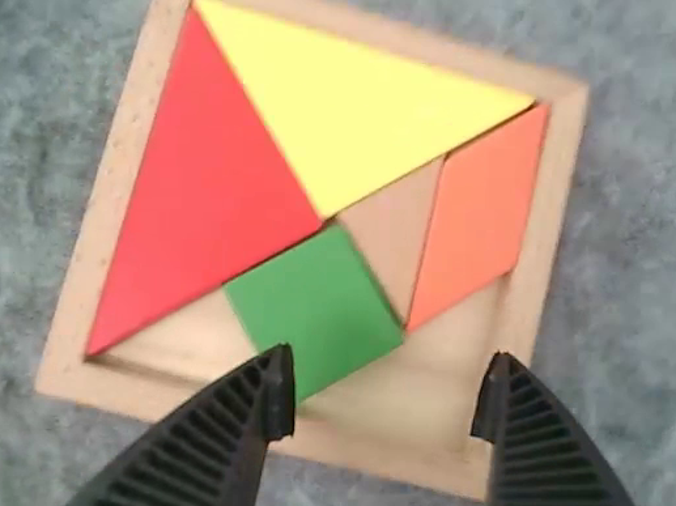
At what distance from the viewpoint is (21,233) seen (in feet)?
0.545

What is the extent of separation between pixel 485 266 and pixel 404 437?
0.052m

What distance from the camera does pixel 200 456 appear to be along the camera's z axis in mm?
93

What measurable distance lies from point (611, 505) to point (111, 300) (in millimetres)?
124

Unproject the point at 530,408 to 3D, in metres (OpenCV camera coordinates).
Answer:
(0.034, 0.028, 0.107)

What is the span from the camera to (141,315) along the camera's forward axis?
0.156m

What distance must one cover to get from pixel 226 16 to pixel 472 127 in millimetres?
76

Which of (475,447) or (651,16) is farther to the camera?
(651,16)

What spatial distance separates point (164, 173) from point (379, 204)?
0.199 feet

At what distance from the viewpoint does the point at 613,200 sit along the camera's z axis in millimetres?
180

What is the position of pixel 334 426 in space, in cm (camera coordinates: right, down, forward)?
(-0.1, 4.6, 15.7)

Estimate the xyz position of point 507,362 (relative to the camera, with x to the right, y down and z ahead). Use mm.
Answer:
(34, 22, 120)

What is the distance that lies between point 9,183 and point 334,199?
0.093 m

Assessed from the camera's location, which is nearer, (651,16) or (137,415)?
(137,415)

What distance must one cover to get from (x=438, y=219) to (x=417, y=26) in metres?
0.060

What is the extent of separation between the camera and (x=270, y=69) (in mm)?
169

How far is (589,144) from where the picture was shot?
182mm

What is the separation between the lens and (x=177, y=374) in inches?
6.32

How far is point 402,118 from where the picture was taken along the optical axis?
17.0cm

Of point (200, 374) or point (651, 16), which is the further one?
point (651, 16)

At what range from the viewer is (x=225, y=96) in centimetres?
16.8
